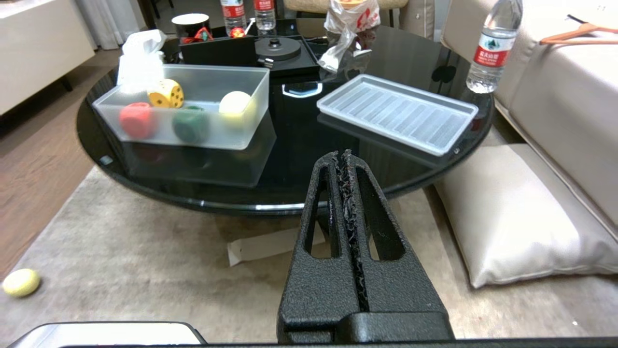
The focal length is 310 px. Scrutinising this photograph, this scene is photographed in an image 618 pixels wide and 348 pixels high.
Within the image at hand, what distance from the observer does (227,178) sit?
1.571 feet

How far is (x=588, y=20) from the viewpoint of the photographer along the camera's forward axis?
1011 mm

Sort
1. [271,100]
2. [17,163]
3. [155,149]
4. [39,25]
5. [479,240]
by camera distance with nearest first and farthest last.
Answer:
[155,149], [271,100], [479,240], [17,163], [39,25]

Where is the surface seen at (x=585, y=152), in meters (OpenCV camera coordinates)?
(0.701, -0.056, 0.785)

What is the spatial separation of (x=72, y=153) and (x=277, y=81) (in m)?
1.037

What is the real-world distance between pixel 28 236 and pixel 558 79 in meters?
1.614

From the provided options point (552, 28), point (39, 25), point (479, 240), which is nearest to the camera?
point (479, 240)

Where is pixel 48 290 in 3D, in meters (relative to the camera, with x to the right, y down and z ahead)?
(-0.669, 0.296, 0.786)

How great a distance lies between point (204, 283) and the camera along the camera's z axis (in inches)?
31.31

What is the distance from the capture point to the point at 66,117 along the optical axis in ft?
4.776

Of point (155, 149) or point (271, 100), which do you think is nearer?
point (155, 149)

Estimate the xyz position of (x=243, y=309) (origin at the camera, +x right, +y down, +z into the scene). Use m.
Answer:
(-0.160, 0.322, 0.742)

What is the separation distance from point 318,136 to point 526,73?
2.839 feet

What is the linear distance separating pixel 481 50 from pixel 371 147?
32.4 centimetres

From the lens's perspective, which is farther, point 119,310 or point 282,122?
point 119,310

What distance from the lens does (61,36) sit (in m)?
1.536

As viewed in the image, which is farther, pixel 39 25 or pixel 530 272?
pixel 39 25

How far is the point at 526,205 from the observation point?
811 mm

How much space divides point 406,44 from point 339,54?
23.0cm

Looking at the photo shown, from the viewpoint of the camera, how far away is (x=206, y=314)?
0.734 meters

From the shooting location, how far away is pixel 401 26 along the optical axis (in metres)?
1.706

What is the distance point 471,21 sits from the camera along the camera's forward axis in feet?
4.354

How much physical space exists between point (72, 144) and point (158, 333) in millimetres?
1189
